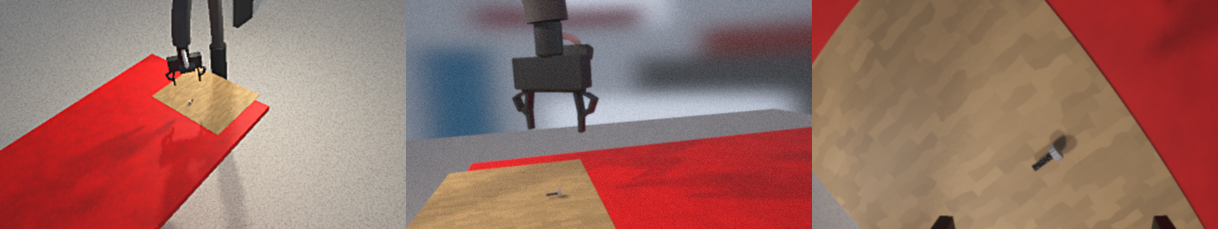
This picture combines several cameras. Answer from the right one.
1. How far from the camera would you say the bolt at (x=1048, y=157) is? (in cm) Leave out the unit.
23.6
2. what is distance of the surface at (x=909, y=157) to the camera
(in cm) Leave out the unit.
26.2
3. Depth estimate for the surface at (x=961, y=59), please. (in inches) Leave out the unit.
9.2
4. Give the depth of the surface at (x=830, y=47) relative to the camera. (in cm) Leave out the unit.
24.6
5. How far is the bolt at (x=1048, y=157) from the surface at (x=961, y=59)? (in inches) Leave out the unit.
4.0
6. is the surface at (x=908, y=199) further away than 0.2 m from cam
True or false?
True
